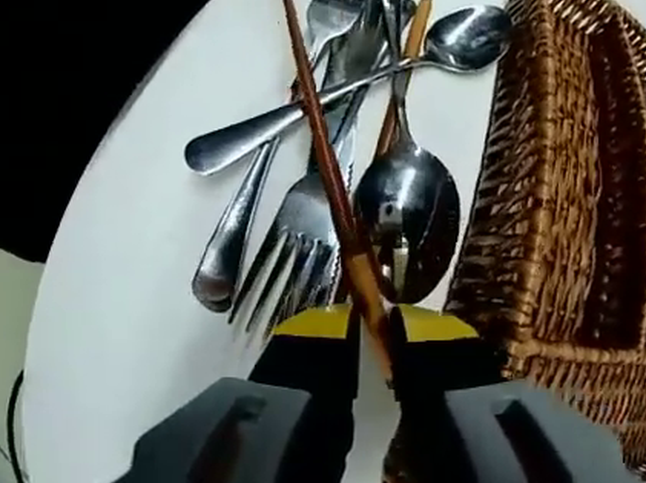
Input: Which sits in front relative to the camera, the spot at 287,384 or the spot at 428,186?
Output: The spot at 287,384
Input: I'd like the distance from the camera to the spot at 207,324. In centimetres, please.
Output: About 12.7 cm
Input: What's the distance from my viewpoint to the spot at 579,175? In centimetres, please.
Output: About 14.2 cm
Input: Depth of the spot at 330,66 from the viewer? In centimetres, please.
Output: About 14.2 cm
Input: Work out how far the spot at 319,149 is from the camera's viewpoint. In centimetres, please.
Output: About 12.9 cm
